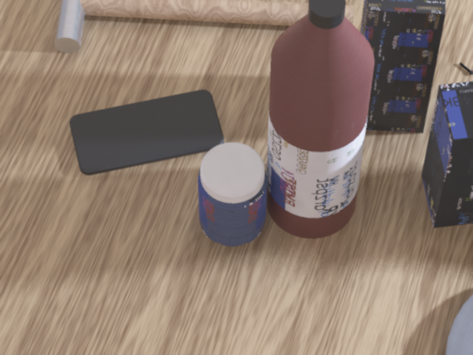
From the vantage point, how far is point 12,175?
1548 millimetres

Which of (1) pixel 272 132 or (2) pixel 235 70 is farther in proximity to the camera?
(2) pixel 235 70

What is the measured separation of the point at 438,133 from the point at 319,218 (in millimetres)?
138

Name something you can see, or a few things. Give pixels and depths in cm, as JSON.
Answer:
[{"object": "phone", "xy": [145, 132], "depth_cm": 156.6}, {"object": "box", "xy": [402, 61], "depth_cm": 147.3}]

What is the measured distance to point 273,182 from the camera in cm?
146.5

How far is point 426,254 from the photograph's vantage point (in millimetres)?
1503

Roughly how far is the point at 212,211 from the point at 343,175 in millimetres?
127

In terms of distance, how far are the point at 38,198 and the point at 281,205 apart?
0.795 ft

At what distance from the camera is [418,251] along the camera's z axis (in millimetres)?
1505

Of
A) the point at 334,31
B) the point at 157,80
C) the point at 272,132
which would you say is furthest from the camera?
the point at 157,80

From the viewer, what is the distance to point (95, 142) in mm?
1559

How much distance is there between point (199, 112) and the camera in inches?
62.12

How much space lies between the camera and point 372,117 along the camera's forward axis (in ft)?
5.106

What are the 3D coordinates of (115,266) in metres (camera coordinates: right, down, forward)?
(-0.115, 0.085, 1.496)

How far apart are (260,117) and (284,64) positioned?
271 millimetres

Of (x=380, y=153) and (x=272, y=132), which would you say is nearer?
(x=272, y=132)

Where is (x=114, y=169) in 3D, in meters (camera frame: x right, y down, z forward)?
(-0.120, -0.008, 1.549)

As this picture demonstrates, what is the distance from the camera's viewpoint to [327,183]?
4.679ft
